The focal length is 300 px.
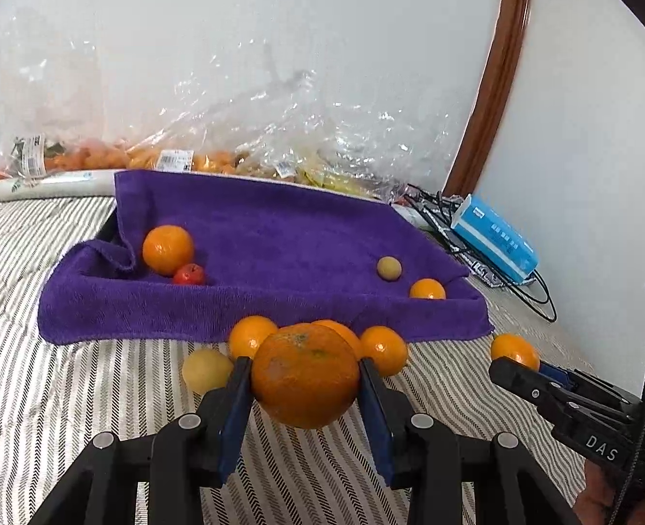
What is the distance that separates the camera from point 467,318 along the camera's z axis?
0.822 feet

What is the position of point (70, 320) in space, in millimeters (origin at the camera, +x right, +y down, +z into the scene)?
(-150, 31, 128)

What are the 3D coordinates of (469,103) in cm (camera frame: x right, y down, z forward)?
(37.2, -40.5, 60.6)

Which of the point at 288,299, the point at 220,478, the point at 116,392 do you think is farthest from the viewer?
the point at 288,299

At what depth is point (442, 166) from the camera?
688 mm

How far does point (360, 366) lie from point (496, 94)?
77.8 centimetres

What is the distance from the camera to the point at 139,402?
0.123 meters

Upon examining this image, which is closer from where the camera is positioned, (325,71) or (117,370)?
(117,370)

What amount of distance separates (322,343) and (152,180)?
278 mm

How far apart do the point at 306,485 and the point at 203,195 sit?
0.294m

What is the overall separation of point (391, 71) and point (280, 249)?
1.515 feet

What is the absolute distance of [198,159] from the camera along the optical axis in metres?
0.360

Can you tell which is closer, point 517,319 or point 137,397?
point 137,397

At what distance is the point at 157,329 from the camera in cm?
15.7

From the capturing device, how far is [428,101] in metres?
0.565

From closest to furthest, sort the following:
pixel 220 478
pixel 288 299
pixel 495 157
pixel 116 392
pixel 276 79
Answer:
pixel 220 478, pixel 116 392, pixel 288 299, pixel 276 79, pixel 495 157

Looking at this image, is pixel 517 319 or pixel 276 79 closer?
pixel 517 319

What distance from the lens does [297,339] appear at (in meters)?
0.110

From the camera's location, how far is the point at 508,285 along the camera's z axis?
38.8 cm

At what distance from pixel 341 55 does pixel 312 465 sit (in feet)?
1.894

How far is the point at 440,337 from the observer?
24.7cm

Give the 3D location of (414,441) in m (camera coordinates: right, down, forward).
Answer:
(0.027, 0.049, 0.070)

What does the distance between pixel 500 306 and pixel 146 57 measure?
24.71 inches
